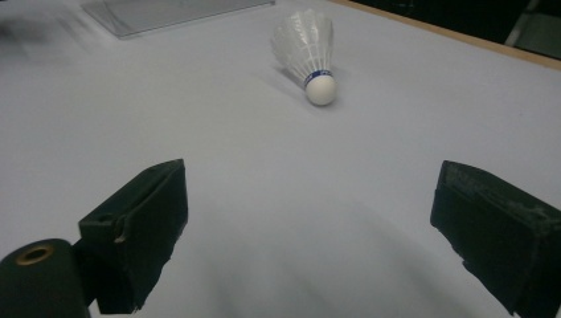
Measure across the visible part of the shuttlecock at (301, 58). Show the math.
Actual size ≈ 5.1 cm
Edges: (276, 60), (331, 56)
Size in the image = √((331 − 276)² + (60 − 56)²) = 55 px
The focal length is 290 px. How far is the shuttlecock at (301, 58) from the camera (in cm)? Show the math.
Depth = focal length × actual size / size in the image = 290 × 5.1 / 55 = 26.9 cm
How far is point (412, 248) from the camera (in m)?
0.153
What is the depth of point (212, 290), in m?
0.135
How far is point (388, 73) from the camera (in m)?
0.295
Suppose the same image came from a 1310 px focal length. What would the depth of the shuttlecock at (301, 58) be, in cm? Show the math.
Depth = focal length × actual size / size in the image = 1310 × 5.1 / 55 = 121.5 cm
